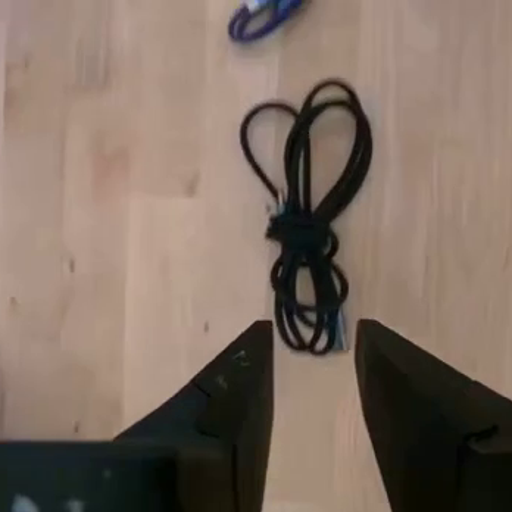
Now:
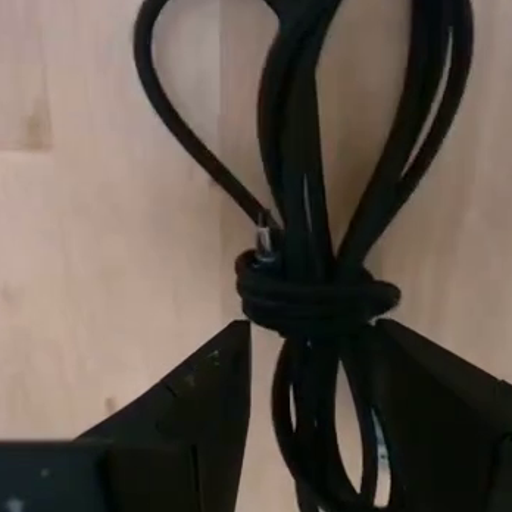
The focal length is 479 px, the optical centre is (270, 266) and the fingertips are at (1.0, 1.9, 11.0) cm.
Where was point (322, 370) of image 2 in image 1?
[297, 268]
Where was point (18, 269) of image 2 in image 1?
[172, 259]
